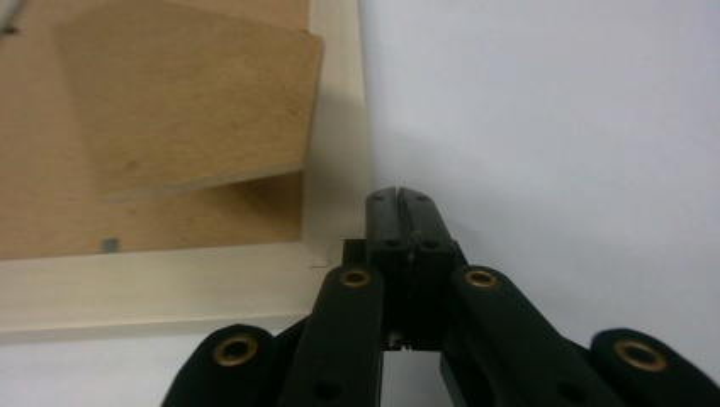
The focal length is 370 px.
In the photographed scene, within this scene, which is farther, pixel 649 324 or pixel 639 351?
pixel 649 324

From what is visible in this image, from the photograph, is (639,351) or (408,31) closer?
(639,351)

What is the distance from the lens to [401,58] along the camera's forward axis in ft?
0.61

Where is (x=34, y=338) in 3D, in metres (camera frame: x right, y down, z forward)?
(-0.094, 0.039, 0.106)

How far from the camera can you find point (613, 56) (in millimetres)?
179

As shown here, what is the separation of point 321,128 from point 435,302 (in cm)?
10.2

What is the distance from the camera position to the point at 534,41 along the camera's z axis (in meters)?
0.19

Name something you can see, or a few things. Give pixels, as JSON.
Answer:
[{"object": "stand", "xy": [191, 102]}]

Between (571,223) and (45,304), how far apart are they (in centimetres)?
17.9

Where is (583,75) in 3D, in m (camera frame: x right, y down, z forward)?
(0.106, -0.060, 0.173)

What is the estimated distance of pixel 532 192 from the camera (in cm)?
14.4

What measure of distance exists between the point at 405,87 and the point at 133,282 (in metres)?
0.14

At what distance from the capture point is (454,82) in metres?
0.17

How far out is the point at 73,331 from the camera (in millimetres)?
106

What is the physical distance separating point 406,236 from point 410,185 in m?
0.07

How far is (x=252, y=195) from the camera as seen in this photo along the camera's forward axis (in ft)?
0.45

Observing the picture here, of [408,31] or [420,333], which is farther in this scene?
[408,31]

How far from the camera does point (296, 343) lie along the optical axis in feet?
0.22
